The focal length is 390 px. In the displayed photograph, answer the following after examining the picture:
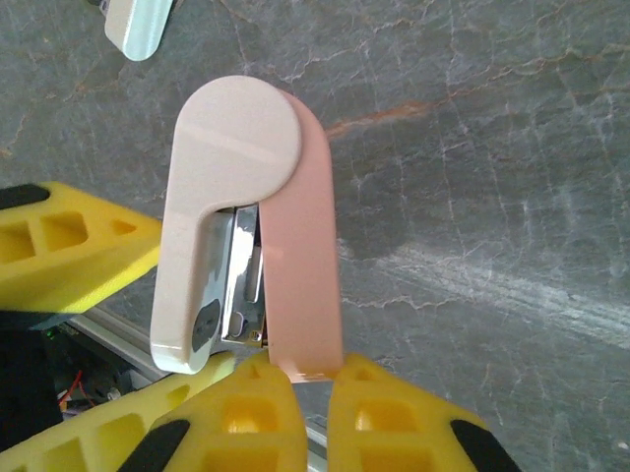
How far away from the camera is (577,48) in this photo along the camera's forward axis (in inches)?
4.68

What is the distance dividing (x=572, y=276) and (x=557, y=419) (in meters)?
0.064

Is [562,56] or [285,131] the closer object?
[285,131]

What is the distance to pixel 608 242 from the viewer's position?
130 millimetres

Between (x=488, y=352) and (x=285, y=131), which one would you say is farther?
(x=488, y=352)

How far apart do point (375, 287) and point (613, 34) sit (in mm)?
127

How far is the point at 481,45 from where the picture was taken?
132mm

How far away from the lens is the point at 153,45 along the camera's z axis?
206 mm

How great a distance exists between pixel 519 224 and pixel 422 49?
2.94 inches

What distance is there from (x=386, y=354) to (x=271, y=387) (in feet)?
0.429

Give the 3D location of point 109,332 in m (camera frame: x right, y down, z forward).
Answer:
(-0.193, 0.092, 0.352)

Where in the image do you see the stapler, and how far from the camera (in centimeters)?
(246, 197), 7.6 centimeters

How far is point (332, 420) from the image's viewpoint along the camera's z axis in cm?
6.4

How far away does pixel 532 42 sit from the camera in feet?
0.408

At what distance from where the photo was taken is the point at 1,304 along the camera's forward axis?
0.104m

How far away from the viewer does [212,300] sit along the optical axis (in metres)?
0.088

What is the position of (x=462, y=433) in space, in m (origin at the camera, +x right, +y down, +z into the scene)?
(0.022, 0.031, 0.059)

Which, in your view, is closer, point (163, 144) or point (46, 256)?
point (46, 256)
